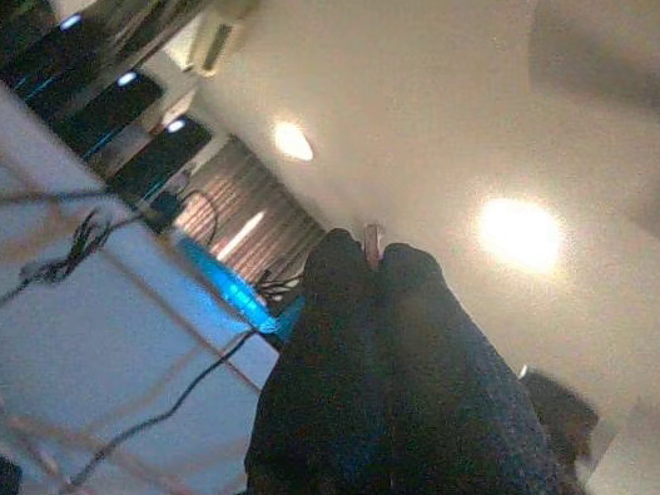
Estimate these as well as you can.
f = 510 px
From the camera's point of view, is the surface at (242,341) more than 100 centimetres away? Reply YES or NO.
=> NO.
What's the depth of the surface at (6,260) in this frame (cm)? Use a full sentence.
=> In camera coordinates, the surface at (6,260) has a depth of 40.6 centimetres.
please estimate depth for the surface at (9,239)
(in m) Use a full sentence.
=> The surface at (9,239) appears at a camera distance of 0.406 metres.
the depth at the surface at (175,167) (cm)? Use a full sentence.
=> The surface at (175,167) sits 51.9 centimetres from the camera.
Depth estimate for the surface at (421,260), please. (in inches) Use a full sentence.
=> Looking through the camera, the surface at (421,260) is about 3.5 inches away.
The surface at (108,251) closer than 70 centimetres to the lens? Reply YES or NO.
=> YES.
